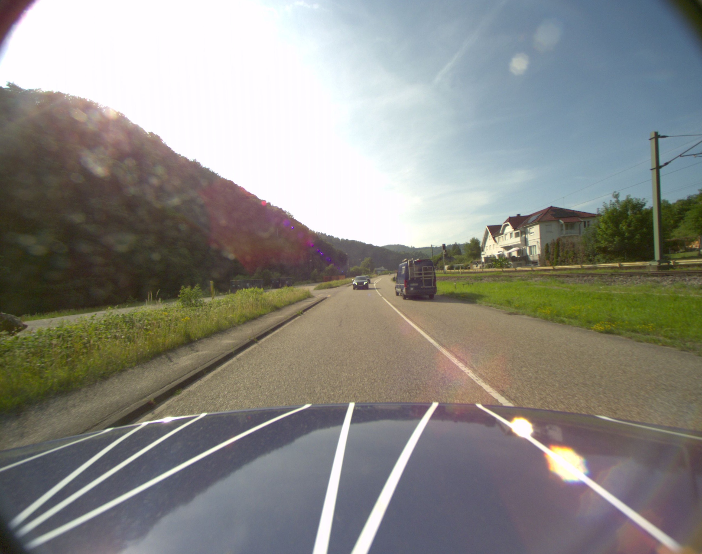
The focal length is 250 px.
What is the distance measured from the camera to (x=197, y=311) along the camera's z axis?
28.3 ft

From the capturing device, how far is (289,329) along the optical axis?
8.24m

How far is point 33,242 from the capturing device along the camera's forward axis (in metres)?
52.8

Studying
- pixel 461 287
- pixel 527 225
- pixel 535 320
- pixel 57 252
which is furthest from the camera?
pixel 57 252

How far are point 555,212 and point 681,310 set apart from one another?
5404 centimetres

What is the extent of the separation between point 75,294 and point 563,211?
104 metres

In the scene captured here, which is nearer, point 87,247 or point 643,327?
point 643,327

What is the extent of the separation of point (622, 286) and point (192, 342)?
673 inches

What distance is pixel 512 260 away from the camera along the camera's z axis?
169ft

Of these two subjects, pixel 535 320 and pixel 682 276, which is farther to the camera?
pixel 682 276

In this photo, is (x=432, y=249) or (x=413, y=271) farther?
(x=432, y=249)

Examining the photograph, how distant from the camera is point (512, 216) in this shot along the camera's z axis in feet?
181

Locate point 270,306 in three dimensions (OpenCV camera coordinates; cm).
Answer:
(-390, 125, 1177)

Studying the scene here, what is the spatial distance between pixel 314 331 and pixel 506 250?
65058 millimetres

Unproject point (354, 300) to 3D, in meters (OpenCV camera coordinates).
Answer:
(0.17, 1.46, 17.05)

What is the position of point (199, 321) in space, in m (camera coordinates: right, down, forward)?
(-4.83, 1.32, 7.76)

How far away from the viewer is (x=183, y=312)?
7672 mm

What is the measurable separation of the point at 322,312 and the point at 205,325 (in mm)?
5587

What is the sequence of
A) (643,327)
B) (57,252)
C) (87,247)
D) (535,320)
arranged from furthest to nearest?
(87,247) > (57,252) > (535,320) > (643,327)

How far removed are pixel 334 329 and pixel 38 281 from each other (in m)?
85.5

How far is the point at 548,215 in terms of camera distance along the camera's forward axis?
4736 cm

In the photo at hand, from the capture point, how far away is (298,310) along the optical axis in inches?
482

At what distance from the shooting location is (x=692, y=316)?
5927 mm
